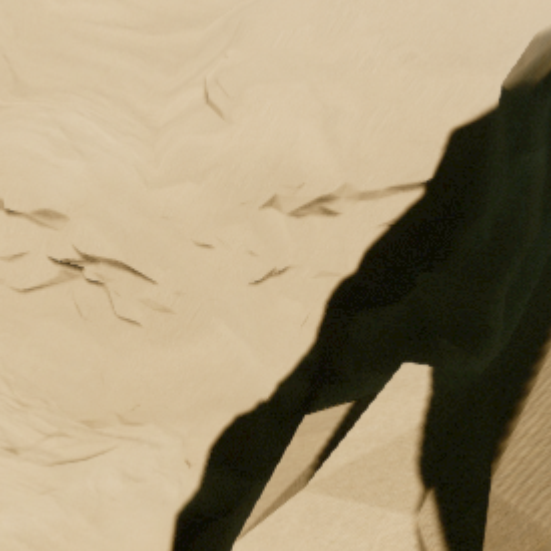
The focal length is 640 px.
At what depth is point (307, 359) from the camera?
1287 cm

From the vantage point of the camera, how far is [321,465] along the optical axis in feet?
10.5

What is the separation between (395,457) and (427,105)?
30.8 feet

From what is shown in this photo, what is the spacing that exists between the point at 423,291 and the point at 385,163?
120 inches

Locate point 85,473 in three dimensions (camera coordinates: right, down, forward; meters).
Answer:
(-3.33, 3.49, 11.02)

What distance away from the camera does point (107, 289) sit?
42.6 feet

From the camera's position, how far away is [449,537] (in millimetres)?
2292

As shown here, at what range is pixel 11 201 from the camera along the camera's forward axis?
471 inches

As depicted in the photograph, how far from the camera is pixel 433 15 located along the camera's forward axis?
10965 millimetres

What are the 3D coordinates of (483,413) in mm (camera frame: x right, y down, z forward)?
(867, 582, 2644)

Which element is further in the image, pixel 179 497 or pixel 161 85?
pixel 161 85

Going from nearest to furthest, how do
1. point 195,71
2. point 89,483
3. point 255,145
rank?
1. point 89,483
2. point 255,145
3. point 195,71

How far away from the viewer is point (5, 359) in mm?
12950

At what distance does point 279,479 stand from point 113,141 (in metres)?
10.7

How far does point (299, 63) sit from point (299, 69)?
10 cm

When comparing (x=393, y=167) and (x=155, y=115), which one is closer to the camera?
(x=393, y=167)

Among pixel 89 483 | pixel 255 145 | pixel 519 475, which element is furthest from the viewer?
pixel 255 145

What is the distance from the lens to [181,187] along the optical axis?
12232 millimetres

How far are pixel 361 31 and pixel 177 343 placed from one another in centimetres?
671

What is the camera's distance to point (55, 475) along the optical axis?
431 inches

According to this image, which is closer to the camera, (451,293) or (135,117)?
(451,293)

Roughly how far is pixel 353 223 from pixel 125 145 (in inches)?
188

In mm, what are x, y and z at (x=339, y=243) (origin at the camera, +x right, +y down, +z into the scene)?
(1247, -594, 12600)
